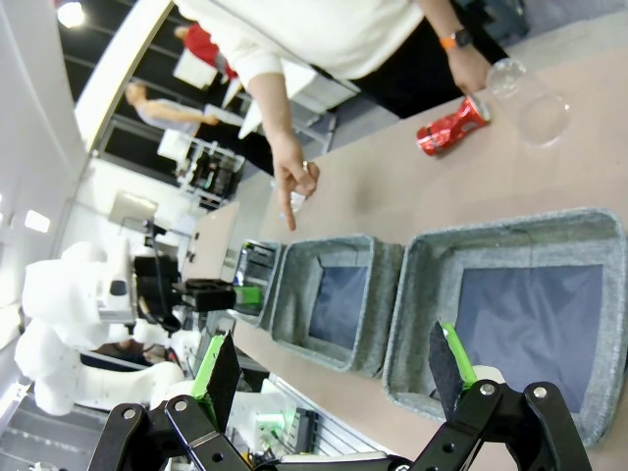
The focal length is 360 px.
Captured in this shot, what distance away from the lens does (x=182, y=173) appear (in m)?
5.309

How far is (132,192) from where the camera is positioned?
5.639 metres

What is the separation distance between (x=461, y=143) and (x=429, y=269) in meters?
0.228

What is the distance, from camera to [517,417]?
0.086m

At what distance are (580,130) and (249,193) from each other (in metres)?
4.202

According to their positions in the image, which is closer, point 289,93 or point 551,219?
point 551,219

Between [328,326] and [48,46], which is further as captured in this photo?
[48,46]

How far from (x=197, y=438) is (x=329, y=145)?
10.155 feet

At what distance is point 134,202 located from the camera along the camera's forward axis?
5664 mm

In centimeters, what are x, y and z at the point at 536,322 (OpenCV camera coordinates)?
(25.7, 9.1, 35.0)

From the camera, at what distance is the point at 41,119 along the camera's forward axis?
8.691 ft

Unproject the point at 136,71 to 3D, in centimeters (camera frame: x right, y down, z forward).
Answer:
(-300.8, -294.8, 515.8)

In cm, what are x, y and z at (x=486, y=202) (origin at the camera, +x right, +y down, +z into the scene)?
(24.9, -5.8, 47.1)

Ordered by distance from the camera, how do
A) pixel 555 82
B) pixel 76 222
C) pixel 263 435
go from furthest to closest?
pixel 76 222
pixel 263 435
pixel 555 82

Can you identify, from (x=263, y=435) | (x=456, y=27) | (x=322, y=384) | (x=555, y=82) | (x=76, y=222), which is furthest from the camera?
(x=76, y=222)

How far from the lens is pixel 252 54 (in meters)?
0.680

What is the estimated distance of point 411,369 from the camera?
1.478 feet

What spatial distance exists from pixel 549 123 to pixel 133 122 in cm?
642.4

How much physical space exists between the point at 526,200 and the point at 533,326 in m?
0.165

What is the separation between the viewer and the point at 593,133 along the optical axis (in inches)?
13.24

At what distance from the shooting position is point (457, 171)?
0.536 m

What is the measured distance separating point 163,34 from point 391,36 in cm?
616.7

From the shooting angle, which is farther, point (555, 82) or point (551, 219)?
point (555, 82)
